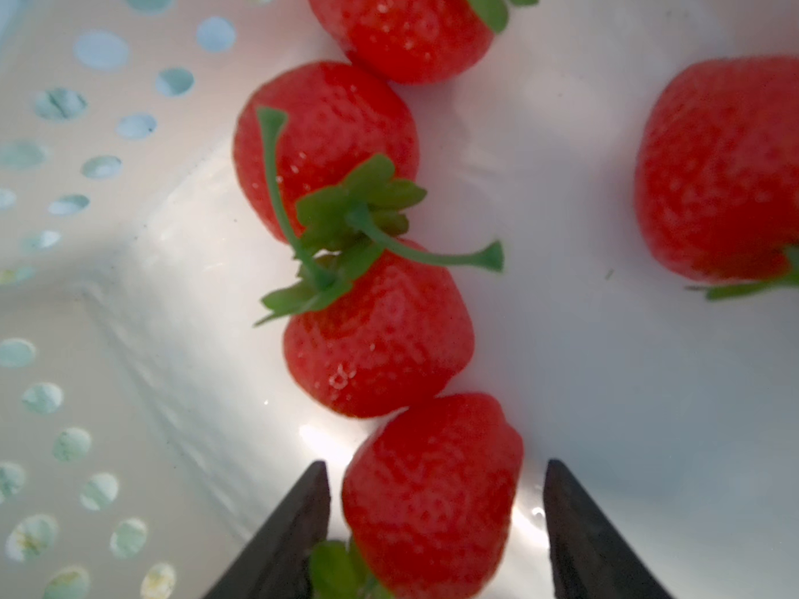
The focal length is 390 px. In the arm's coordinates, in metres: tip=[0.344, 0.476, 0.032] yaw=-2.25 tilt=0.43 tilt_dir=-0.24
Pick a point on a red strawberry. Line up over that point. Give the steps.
Red strawberry: pixel (432, 475)
Where the gripper would land: (424, 484)
Error right in the picture ~ 0.004 m
Error up in the picture ~ 0.011 m
Picture right, in the arm's axes = (cos(yaw), sin(yaw)) = (cos(-2.25), sin(-2.25)) = (-0.628, -0.778)
Picture up, in the arm's axes = (-sin(yaw), cos(yaw)) = (0.778, -0.628)
Move = error right * picture right + error up * picture up = 0.004 * (-0.628, -0.778) + 0.011 * (0.778, -0.628) = (0.006, -0.010) m
New position = tip + move = (0.344, 0.476) + (0.006, -0.010) = (0.350, 0.466) m
Length of the move = sqrt(0.006**2 + (-0.010)**2) = 0.012 m
Lined up already (within 0.02 m)? 0.012 < 0.02, so yes
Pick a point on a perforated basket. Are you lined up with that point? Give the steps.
Perforated basket: pixel (87, 432)
Where the gripper would land: (424, 484)
Error right in the picture ~ -0.107 m
Error up in the picture ~ -0.001 m
Picture right, in the arm's axes = (cos(yaw), sin(yaw)) = (cos(-2.25), sin(-2.25)) = (-0.628, -0.778)
Picture up, in the arm's axes = (-sin(yaw), cos(yaw)) = (0.778, -0.628)
Move = error right * picture right + error up * picture up = -0.107 * (-0.628, -0.778) + (-0.001) * (0.778, -0.628) = (0.066, 0.084) m
New position = tip + move = (0.344, 0.476) + (0.066, 0.084) = (0.410, 0.560) m
Length of the move = sqrt(0.066**2 + 0.084**2) = 0.107 m
Lined up (within 0.02 m)? 0.107 >= 0.02, so no
